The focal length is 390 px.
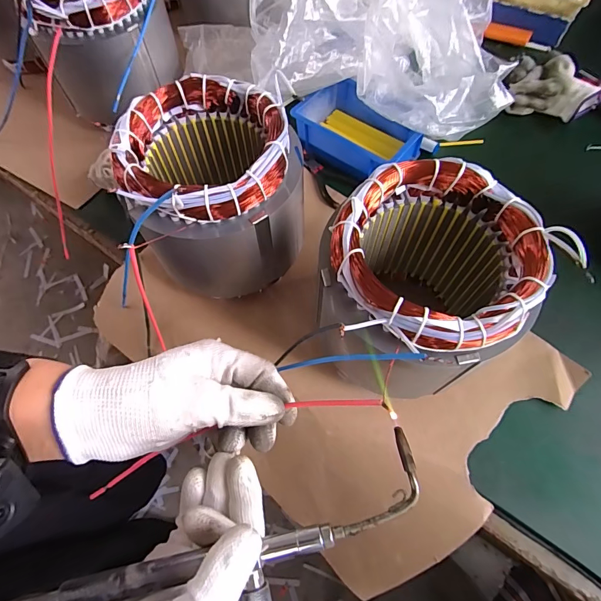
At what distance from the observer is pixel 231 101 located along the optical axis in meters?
0.34

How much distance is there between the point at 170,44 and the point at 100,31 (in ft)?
0.57

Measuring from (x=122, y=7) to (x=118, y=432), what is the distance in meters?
0.45

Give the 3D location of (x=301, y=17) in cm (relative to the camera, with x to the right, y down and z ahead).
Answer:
(0.2, -30.1, 41.3)

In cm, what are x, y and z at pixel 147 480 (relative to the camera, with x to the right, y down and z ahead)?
(-22.1, 26.0, 55.9)

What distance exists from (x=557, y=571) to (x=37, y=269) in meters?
1.61

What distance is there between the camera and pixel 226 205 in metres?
0.28

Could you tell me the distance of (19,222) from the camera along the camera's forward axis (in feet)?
4.95

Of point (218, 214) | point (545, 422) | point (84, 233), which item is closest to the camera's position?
point (218, 214)

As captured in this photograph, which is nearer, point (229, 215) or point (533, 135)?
point (229, 215)

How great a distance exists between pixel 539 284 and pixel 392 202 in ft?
0.39

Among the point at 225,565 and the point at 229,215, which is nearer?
the point at 225,565

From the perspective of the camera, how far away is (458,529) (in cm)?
32.9

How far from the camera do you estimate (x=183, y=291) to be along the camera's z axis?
424 mm

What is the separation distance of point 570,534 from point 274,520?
863mm

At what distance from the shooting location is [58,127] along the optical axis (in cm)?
54.4

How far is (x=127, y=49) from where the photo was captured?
17.24 inches

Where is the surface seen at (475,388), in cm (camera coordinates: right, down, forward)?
(16.5, 8.3, 36.7)

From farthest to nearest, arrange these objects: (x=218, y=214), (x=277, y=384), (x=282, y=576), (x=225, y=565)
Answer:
(x=282, y=576), (x=218, y=214), (x=277, y=384), (x=225, y=565)

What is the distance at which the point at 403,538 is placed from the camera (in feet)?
1.16

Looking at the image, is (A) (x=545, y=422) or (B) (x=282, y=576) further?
(B) (x=282, y=576)

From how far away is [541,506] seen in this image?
0.33 m

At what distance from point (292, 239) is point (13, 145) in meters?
0.44
